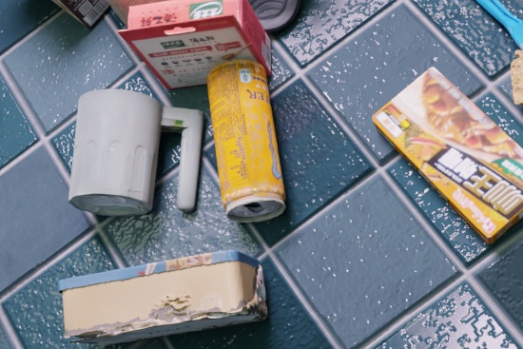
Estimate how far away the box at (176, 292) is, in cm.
76.4
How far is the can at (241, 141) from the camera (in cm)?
81.3
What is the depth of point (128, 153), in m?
0.80
